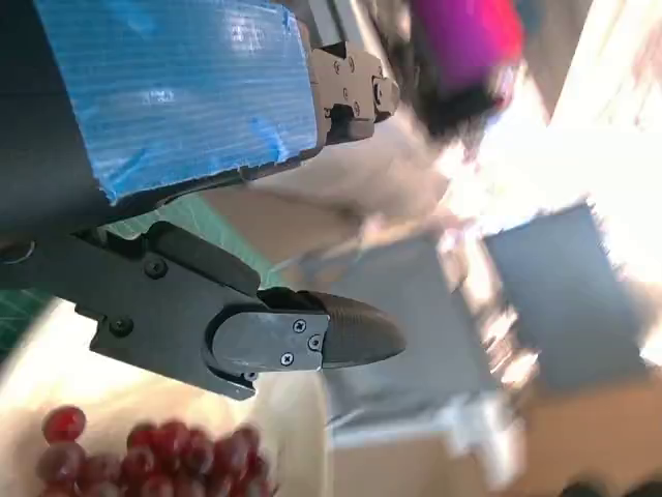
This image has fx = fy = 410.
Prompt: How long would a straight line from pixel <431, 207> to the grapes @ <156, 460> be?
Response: About 119.1 in

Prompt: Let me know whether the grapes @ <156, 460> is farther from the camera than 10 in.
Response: No

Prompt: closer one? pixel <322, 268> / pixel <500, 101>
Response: Pixel <322, 268>

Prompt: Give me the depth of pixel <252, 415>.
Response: About 12.8 in

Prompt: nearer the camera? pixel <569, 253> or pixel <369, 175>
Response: Pixel <569, 253>

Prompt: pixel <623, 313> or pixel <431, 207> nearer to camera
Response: Pixel <623, 313>

